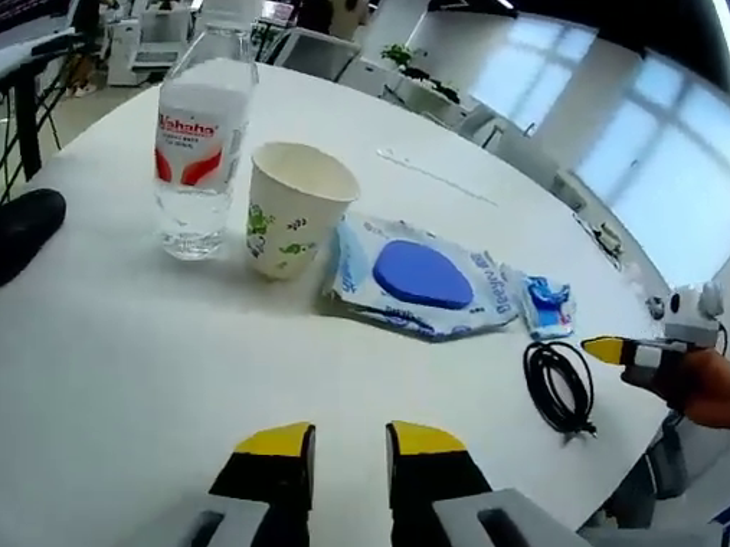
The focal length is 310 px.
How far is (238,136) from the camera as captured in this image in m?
0.146

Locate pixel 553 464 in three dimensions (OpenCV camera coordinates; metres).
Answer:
(0.174, 0.168, 0.195)

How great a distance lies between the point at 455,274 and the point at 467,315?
0.048 meters

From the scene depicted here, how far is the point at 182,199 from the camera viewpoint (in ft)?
0.496

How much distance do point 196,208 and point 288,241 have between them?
0.062 metres

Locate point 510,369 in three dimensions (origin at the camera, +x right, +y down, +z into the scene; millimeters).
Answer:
(139, 89, 256)

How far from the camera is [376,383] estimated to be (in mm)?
190

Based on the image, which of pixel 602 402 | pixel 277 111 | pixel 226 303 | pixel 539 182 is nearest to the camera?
pixel 226 303

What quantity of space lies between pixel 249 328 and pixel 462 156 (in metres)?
0.806

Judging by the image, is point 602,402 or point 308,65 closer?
point 602,402

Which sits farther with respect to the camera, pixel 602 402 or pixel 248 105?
pixel 602 402

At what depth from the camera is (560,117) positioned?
2448mm

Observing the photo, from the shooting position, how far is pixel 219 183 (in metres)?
0.156

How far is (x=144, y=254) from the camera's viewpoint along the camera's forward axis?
6.90 inches

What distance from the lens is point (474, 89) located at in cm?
366.6

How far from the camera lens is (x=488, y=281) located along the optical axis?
0.311 m

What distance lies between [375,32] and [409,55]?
76.85 inches

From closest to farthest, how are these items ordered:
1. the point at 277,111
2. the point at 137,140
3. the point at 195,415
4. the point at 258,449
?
the point at 258,449, the point at 195,415, the point at 137,140, the point at 277,111

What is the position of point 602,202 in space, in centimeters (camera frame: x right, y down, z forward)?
(211.6, -66.7, 204.5)

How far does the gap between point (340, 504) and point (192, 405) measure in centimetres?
9.5

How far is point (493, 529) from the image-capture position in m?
0.046

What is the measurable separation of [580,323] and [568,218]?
0.926 m

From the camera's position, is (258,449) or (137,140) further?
(137,140)
